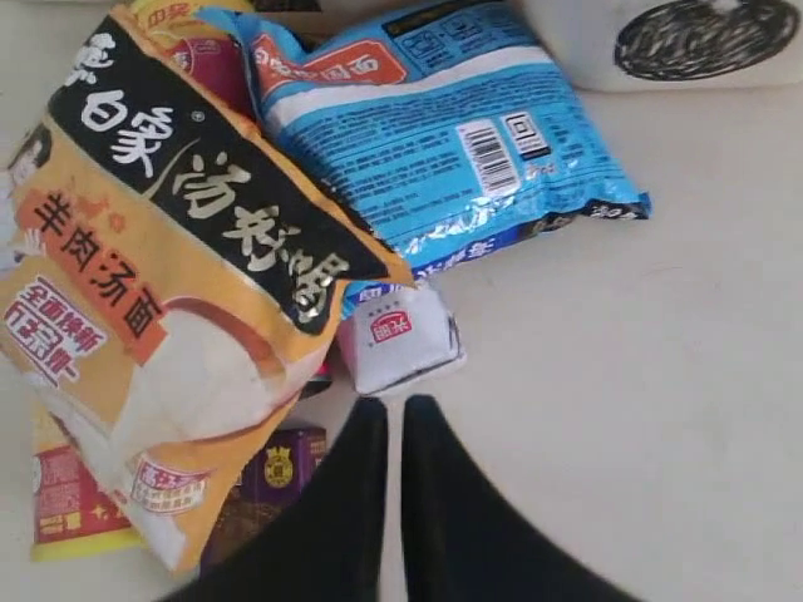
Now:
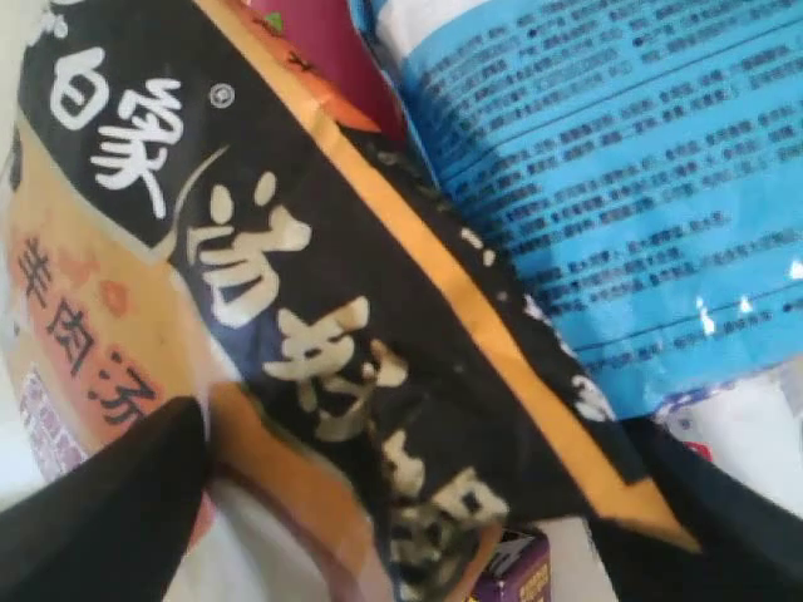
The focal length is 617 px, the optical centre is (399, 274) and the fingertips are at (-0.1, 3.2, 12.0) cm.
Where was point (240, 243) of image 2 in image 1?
[211, 179]
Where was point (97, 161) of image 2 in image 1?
[115, 148]
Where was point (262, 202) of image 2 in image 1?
[221, 163]
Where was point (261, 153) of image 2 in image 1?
[219, 143]
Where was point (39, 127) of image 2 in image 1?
[70, 130]
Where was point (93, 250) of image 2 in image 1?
[106, 196]
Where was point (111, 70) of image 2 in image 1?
[128, 102]
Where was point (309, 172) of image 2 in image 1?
[246, 153]
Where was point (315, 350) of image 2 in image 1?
[254, 223]
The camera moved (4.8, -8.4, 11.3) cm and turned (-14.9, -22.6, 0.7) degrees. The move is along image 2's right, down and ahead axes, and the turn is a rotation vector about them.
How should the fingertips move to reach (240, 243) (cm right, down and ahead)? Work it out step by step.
In image 1: (211, 179)
Lens distortion: small
Corrected for the turn = (211, 179) rotated by (14.9, 22.6, -0.7) degrees = (455, 11)
Shift in y = 11 - 243 = -232 px
Pixels from centre = 11 - 274 = -263 px
Depth = (focal length * move down - pixels from centre * move ahead) / shift = (617 * (-8.4) - (-263) * 11.3) / (-232) = (-5182.8 - (-2971.9)) / (-232) = -2210.9 / (-232) = 9.5 cm
Right of the camera = (x - centre x) * depth / focal length = (240 - 399) * 9.5 / 617 = -2.4 cm
Down from the camera = (y - centre y) * depth / focal length = (243 - 274) * 9.5 / 617 = -0.5 cm
Offset = (right, down, depth) - fingertips = (-2.4, -0.5, 9.5) - (-0.1, 3.2, 12.0) = (-2.3, -3.7, -2.5) cm
Between the fingers? no
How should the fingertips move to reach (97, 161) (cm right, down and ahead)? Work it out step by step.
In image 1: (115, 148)
Lens distortion: small
Corrected for the turn = (115, 148) rotated by (14.9, 22.6, -0.7) degrees = (363, -10)
Shift in x = 363 - 97 = 266 px
Pixels from centre = 363 - 399 = -36 px
Depth = (focal length * move right - pixels from centre * move ahead) / shift = (617 * 4.8 - (-36) * 11.3) / 266 = (2961.6 - (-406.8)) / 266 = 3368.4 / 266 = 12.7 cm
Right of the camera = (x - centre x) * depth / focal length = (97 - 399) * 12.7 / 617 = -6.2 cm
Down from the camera = (y - centre y) * depth / focal length = (161 - 274) * 12.7 / 617 = -2.3 cm
Offset = (right, down, depth) - fingertips = (-6.2, -2.3, 12.7) - (-0.1, 3.2, 12.0) = (-6.1, -5.5, 0.7) cm
Between the fingers? no
